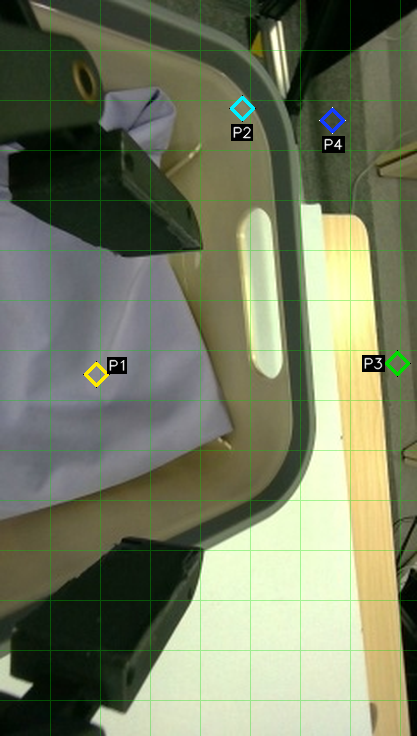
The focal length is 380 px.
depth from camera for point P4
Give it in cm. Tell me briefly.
Around 130.3 centimeters.
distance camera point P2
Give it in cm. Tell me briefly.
Depth: 16.3 centimeters.
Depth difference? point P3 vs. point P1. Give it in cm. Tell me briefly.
144.2 centimeters.
